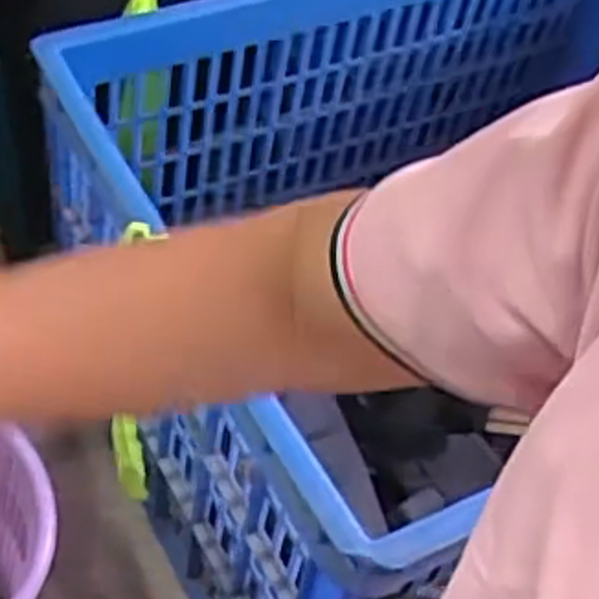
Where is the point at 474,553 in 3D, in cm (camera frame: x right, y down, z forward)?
(5.1, 7.4, 32.3)

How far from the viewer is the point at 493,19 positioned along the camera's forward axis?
52.27 inches

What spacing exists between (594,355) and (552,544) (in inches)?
1.97

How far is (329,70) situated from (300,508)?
0.612m

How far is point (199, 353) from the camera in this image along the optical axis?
41.2 cm

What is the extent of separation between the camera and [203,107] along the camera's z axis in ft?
3.858

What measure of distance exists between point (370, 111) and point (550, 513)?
108.7cm

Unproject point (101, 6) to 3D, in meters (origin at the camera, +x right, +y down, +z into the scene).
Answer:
(-0.219, -0.325, 1.162)

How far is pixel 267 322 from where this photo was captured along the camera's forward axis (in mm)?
416

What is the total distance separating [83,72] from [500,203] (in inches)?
31.69

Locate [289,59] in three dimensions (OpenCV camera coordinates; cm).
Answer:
(-1.3, -26.8, 119.5)

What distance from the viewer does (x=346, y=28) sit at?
1.199 m

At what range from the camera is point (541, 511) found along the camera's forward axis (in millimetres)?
292

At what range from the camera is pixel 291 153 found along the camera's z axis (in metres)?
1.314

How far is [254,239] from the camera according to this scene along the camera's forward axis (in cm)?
41.7

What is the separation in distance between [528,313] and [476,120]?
44.19 inches

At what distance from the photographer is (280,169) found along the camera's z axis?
1.320 meters

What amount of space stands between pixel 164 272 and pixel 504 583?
170 mm
